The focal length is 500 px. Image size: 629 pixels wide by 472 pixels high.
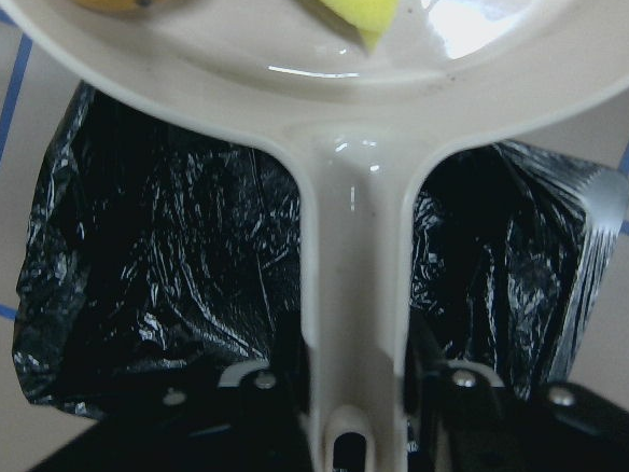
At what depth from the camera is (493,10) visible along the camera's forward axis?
0.565 ft

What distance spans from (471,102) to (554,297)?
0.563ft

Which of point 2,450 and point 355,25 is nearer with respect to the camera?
point 355,25

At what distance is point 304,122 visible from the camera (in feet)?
0.496

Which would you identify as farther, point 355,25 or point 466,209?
point 466,209

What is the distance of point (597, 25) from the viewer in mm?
153

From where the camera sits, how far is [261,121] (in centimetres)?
14.6

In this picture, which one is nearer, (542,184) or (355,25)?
(355,25)

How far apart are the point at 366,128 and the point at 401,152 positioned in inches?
0.53

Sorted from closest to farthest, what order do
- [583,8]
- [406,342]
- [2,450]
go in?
[406,342] → [583,8] → [2,450]

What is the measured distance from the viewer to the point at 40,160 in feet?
1.334

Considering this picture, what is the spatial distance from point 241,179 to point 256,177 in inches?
0.43

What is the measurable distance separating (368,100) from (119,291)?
24.7 centimetres

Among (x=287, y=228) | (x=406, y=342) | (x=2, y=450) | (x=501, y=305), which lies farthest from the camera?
(x=2, y=450)

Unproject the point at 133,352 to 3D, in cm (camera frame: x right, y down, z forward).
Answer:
(-12.9, 8.3, 36.0)

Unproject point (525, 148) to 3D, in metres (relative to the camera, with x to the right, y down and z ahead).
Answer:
(0.117, -0.049, 0.278)

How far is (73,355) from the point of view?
1.060ft

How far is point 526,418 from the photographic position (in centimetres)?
10.1

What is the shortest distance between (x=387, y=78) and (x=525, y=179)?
13.9 centimetres

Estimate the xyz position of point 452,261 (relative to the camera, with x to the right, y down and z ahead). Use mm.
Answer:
(87, 16, 315)

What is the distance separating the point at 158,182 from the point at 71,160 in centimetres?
6.3

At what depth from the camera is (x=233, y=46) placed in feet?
0.577

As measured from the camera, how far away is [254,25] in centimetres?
17.6
